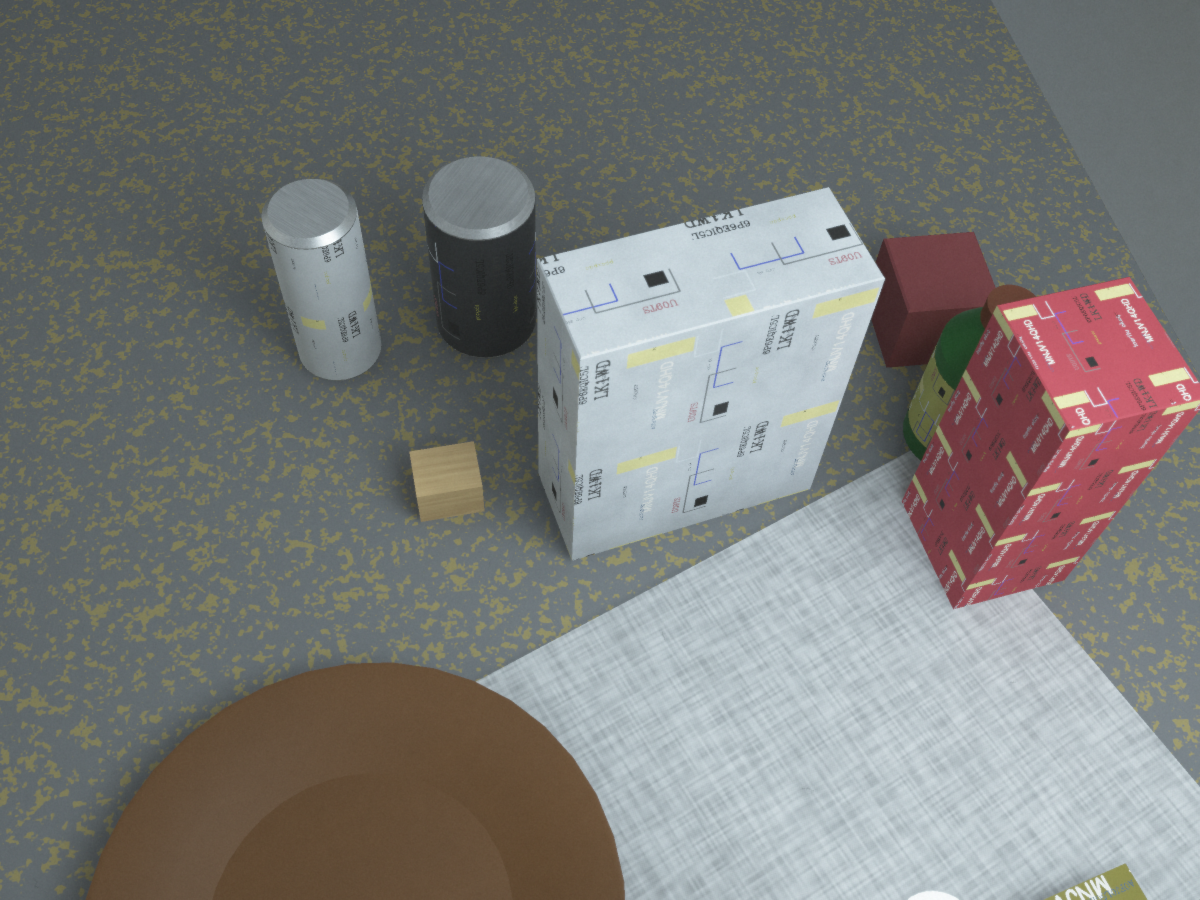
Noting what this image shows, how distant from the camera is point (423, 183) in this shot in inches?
35.22

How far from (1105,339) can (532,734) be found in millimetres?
349

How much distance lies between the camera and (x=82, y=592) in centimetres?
71.4

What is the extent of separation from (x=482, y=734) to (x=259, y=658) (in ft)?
0.452

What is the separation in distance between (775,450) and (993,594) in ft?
0.506

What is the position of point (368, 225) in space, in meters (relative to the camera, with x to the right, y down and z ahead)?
(-0.162, -0.157, 0.871)

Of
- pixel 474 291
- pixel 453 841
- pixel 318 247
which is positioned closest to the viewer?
pixel 453 841

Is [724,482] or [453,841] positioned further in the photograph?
[724,482]

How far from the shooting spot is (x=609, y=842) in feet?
2.056

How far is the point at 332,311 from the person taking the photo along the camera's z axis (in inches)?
29.02

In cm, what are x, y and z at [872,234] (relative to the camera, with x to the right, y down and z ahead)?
(19.4, -15.3, 88.5)

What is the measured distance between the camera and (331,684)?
2.191ft

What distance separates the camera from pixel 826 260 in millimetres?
604

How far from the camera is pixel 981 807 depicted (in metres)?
0.665

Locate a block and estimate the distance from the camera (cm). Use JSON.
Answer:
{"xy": [447, 481], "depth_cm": 72.9}

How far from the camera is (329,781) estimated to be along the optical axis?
2.149 feet

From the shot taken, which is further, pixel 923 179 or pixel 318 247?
pixel 923 179

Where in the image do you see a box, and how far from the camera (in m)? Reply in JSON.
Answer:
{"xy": [1047, 438], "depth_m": 0.584}

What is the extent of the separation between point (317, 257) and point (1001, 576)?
0.424 meters
